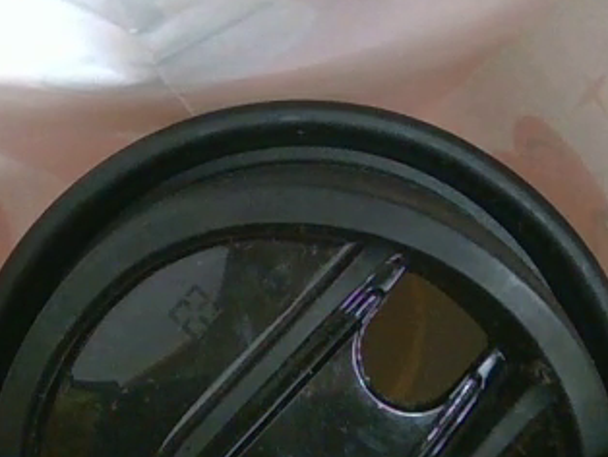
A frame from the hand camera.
In three-dimensional space, how far apart are pixel 413,202 and pixel 163,390?
1) 0.02 meters 2) 0.03 meters
2) 0.03 meters
Could you estimate how far pixel 289,182 is from the camera?
1) 0.02 meters 2) 0.04 meters 3) 0.17 meters 4) 0.08 meters
4) 0.08 meters
distance camera pixel 163,390
1) 0.37 meters 2) 0.18 meters 3) 0.09 meters
3) 0.09 meters
How far does the camera sit from pixel 68,374?
1) 0.08 meters 2) 0.15 meters
1) 0.08 meters
Camera distance of pixel 413,202?
1) 0.15 meters 2) 0.27 meters 3) 0.08 meters 4) 0.48 meters
3) 0.08 meters
Compute the depth of pixel 577,396 in camera coordinates.
1) 0.04 meters 2) 0.08 meters 3) 0.02 meters
2) 0.08 meters
Tell me the distance between pixel 219,378 and pixel 289,182.
1) 0.02 meters 2) 0.01 meters
1) 0.02 meters
